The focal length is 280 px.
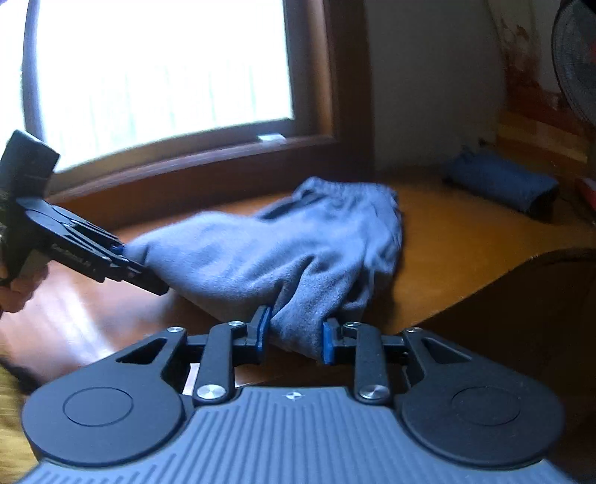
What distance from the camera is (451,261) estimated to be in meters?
0.242

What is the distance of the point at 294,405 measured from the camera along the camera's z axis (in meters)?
0.057

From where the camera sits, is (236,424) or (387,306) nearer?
(236,424)

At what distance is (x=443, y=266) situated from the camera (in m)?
0.237

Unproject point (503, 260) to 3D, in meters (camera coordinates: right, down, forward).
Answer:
(0.208, 0.005, 0.233)

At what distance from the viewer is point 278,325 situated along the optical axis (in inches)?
5.20

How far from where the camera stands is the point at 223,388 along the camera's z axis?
62 mm

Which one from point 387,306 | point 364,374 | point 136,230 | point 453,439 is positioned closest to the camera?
point 453,439

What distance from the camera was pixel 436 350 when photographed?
0.080m

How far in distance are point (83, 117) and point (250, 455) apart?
0.644 m

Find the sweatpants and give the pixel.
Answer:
(260, 253)

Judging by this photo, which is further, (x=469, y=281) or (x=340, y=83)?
(x=340, y=83)

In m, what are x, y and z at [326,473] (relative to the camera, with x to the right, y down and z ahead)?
(0.004, 0.039, 0.038)

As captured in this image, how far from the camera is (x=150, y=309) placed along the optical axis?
0.216 metres

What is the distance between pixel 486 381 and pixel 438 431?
24 mm

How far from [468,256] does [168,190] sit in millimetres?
438

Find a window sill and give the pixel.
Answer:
(194, 156)

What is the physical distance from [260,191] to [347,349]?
0.400 m

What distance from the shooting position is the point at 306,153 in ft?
1.479
